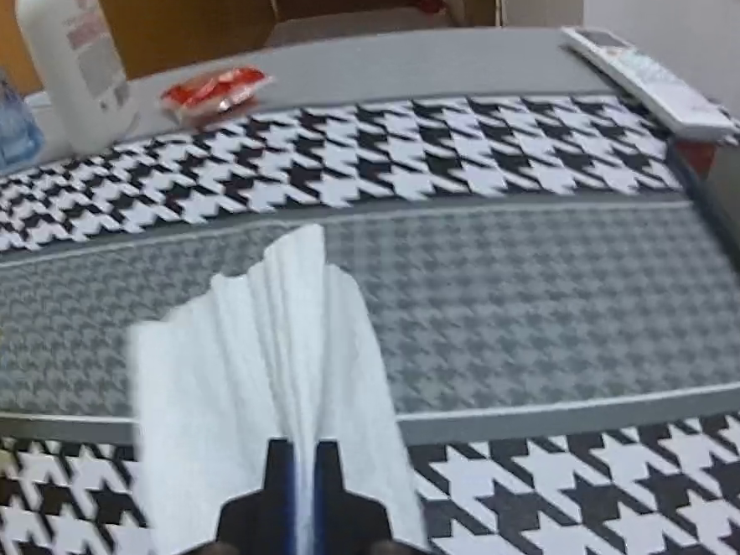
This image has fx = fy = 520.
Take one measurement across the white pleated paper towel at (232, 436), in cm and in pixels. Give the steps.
Physical span ≈ 8.0 cm
Edges: (138, 465), (388, 390)
Span in pixels = sqrt((388 - 138)^2 + (465 - 390)^2) = 261 px
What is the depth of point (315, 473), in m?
0.107
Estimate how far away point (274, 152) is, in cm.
28.6
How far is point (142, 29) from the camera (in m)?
1.457
